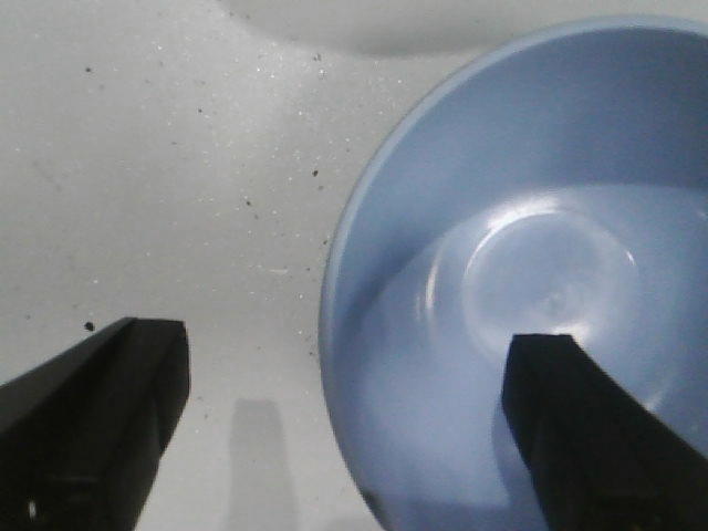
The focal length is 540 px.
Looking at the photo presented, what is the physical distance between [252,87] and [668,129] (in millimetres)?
123

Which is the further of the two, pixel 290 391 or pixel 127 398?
pixel 290 391

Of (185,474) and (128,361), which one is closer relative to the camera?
(128,361)

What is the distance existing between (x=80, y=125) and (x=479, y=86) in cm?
13.1

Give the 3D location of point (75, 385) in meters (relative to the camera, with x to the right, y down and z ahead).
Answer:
(-0.041, 0.021, 0.081)

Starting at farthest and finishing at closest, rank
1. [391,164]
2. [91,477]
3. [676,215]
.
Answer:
[676,215], [391,164], [91,477]

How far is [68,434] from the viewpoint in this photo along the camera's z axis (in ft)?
0.25

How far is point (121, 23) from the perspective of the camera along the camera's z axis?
18.0cm

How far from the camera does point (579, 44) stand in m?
0.12

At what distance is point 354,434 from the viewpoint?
0.12 m

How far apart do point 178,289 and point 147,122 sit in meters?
0.06

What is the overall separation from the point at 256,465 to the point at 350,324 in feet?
0.25

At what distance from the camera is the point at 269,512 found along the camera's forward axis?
17.8 centimetres

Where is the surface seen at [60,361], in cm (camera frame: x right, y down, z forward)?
(-4.6, 1.9, 8.5)

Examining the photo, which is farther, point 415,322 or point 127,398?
point 415,322

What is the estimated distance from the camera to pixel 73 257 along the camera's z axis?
0.590 feet

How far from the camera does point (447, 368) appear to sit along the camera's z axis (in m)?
0.17

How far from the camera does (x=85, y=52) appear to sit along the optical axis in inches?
7.09

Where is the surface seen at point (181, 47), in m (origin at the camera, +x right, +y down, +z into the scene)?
(-0.057, -0.064, 0.179)

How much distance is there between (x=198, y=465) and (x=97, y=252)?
0.08m

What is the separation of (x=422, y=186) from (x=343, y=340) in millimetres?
48

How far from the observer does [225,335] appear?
0.585 feet

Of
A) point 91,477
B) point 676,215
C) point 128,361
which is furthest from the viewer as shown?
point 676,215
